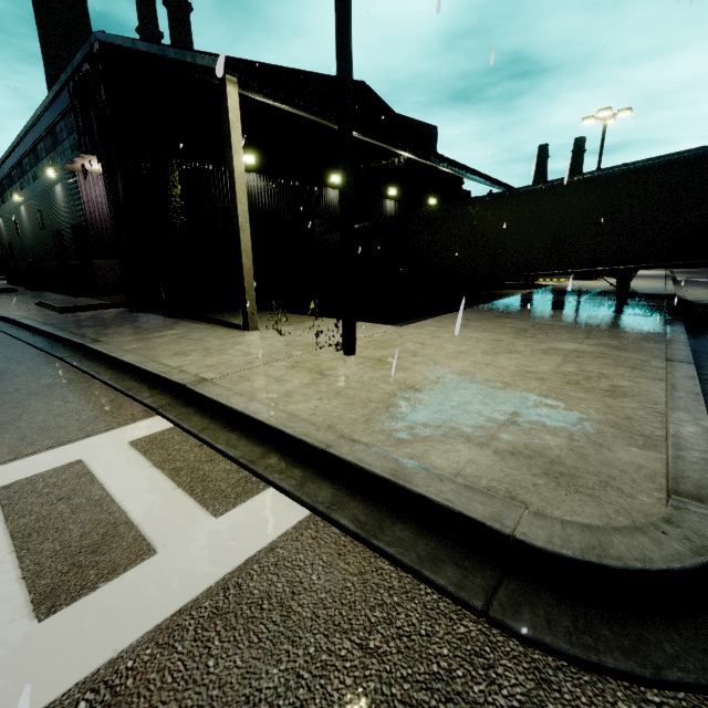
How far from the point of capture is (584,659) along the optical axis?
5.54ft

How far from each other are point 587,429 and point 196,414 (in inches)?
172

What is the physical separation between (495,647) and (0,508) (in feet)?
12.3

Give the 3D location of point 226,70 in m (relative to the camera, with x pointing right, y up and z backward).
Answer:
(-2.52, 5.60, -6.99)

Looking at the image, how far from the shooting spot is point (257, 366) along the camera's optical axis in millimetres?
5680

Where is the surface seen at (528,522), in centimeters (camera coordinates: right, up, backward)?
(110, -107, -224)

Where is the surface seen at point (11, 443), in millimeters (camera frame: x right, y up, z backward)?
(-3771, -981, -3898)

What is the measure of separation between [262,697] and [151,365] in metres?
5.18

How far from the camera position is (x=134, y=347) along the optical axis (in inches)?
276

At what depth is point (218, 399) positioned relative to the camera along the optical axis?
169 inches

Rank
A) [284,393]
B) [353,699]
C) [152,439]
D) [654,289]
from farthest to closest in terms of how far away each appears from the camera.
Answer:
[654,289], [284,393], [152,439], [353,699]

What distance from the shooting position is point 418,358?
5.99 m

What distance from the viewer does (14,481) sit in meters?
3.22

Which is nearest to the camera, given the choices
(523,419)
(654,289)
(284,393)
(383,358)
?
(523,419)

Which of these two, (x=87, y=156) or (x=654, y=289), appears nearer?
(x=87, y=156)

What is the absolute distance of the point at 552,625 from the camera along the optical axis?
1831 millimetres

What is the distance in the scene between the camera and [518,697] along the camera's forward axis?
5.23ft

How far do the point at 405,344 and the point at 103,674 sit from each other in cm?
599

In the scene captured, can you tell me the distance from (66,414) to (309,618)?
14.6ft

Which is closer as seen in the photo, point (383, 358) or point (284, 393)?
point (284, 393)

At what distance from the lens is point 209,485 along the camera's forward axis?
123 inches

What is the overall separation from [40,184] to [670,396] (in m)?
25.3

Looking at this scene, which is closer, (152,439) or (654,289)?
(152,439)
